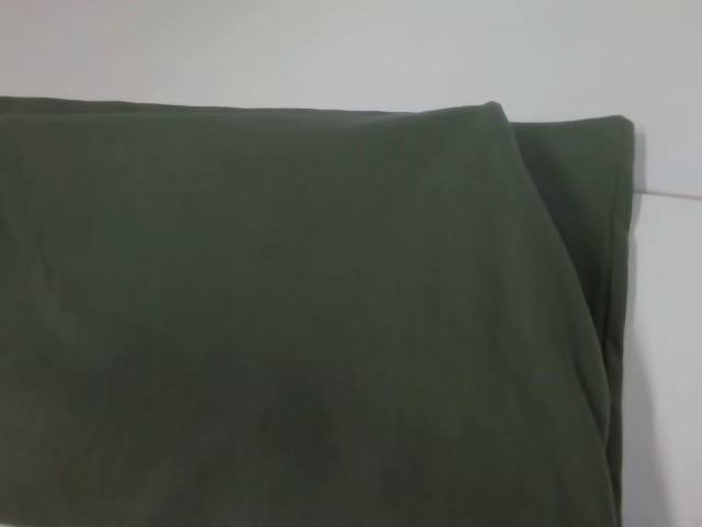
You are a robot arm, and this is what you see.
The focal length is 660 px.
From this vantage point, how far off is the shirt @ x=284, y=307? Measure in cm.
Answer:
28.3
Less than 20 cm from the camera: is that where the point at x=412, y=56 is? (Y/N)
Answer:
N
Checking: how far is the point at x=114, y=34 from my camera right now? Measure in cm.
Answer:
45.4
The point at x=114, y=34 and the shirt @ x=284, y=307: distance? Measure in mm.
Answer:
278
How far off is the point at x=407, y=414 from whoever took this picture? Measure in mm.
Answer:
245
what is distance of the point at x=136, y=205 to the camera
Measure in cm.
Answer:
33.8
